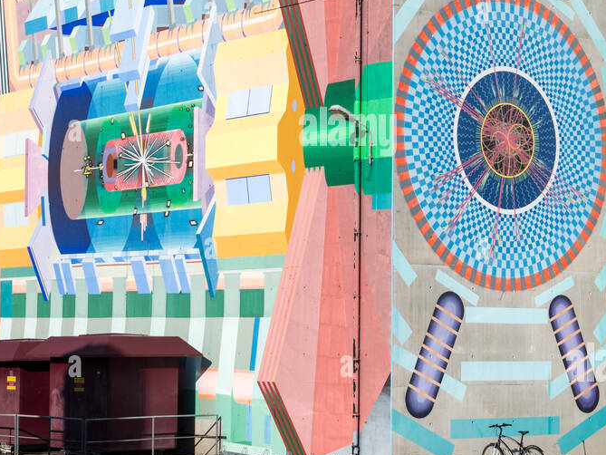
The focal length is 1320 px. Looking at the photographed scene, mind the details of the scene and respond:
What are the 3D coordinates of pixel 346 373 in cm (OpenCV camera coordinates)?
(82, 275, 2498)

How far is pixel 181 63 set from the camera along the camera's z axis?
2928cm

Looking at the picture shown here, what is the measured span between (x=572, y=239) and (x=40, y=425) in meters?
12.0

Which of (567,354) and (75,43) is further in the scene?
(75,43)

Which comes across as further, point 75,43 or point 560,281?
point 75,43

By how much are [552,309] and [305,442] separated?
5.62 metres

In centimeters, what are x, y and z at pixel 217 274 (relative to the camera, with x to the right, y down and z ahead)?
(-181, 99, 2825)

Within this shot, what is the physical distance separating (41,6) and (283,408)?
523 inches

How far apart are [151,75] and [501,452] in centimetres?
1167

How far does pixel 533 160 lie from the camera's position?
26.5m

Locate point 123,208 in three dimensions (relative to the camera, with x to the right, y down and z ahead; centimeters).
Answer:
(-416, -44, 3082)

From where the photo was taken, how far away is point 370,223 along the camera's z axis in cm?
2477

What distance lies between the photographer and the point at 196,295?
94.6ft

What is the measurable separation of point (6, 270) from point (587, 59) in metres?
16.0

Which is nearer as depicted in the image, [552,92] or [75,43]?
[552,92]

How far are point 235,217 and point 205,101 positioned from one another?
2.72 meters

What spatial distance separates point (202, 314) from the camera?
2866 cm

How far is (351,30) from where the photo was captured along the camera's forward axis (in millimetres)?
25288

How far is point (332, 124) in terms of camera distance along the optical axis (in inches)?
1012

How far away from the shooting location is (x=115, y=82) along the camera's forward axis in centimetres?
3109

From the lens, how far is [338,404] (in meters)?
25.1
